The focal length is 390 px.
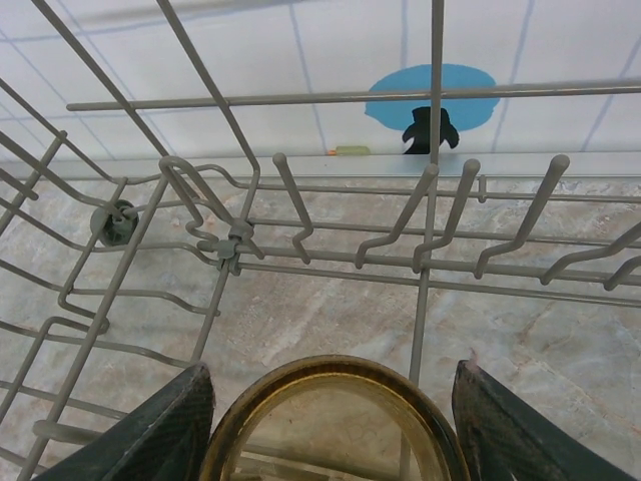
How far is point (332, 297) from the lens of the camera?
24.2 cm

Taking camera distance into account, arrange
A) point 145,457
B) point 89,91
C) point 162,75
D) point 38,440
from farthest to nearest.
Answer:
point 89,91 → point 162,75 → point 38,440 → point 145,457

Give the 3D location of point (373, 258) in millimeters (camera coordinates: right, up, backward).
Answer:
(27, -10, -221)

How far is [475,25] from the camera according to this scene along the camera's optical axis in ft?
0.72

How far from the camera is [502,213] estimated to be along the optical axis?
0.805ft

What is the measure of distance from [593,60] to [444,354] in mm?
189

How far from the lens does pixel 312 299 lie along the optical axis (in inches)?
9.59

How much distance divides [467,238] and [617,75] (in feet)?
0.42

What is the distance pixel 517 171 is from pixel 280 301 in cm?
18.6

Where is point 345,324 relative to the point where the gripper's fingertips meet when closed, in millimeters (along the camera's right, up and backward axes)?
(10, -14, -136)

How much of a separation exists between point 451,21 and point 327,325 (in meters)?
0.19

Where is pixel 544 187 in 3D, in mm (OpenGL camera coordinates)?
(68, 16, -120)

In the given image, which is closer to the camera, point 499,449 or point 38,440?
point 499,449

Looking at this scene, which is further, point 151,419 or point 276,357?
point 276,357

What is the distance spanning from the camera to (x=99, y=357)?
25.5 centimetres

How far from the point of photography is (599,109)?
0.25 meters

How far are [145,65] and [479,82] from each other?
234 millimetres

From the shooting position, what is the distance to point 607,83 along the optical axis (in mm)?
234

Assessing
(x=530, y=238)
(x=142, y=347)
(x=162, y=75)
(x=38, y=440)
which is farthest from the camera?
(x=162, y=75)

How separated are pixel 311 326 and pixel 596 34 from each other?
227mm

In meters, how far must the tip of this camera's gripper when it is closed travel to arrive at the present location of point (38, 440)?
0.13

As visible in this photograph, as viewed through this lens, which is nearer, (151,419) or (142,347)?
(151,419)

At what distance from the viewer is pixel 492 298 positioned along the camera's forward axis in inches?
8.64

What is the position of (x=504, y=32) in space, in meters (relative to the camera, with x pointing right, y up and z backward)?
(0.102, 0.118, -0.220)

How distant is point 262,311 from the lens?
247mm

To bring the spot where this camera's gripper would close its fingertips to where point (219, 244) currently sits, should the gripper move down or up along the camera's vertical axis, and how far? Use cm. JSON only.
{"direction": "up", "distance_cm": 3.3}

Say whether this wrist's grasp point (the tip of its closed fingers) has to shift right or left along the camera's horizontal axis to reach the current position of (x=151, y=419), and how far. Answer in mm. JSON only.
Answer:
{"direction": "left", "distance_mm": 32}
